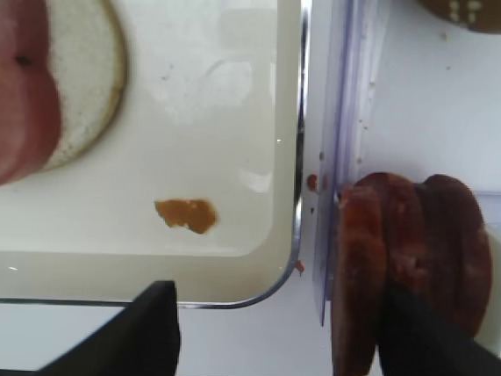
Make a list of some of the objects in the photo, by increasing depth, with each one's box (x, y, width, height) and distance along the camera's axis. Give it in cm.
brown food piece: [356, 173, 73, 124], 13.0 cm
brown food piece: [415, 184, 45, 138], 13.0 cm
brown food piece: [425, 175, 67, 161], 13.8 cm
round bread slice: [44, 0, 82, 170], 15.2 cm
brown food piece: [307, 174, 11, 18], 18.1 cm
brown food piece: [155, 199, 63, 35], 18.4 cm

